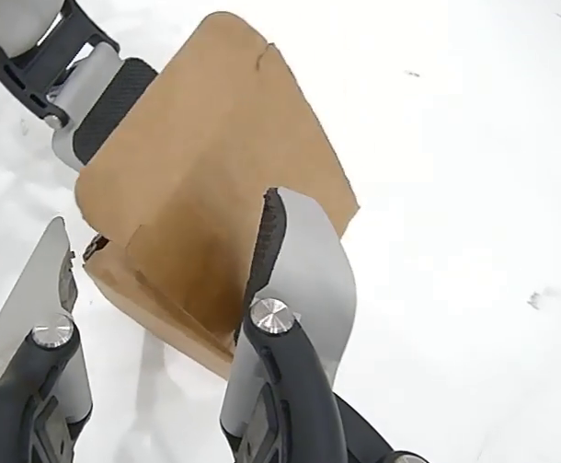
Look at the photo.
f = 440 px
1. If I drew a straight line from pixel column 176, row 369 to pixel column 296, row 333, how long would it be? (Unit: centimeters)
16.2cm
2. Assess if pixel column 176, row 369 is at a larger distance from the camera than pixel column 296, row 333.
yes
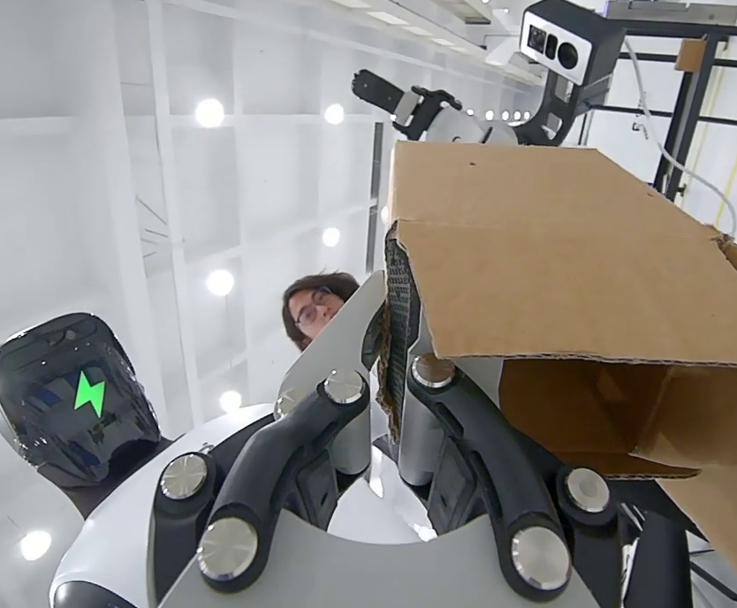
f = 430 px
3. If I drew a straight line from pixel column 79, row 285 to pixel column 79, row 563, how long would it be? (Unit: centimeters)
339.9cm
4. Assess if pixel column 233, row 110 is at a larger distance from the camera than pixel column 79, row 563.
yes
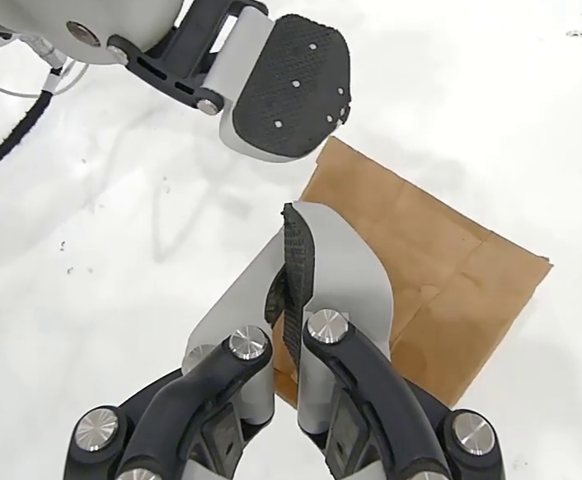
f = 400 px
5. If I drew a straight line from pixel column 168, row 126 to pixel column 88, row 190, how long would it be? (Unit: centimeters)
7.5cm
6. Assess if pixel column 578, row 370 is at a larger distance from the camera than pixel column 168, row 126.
no
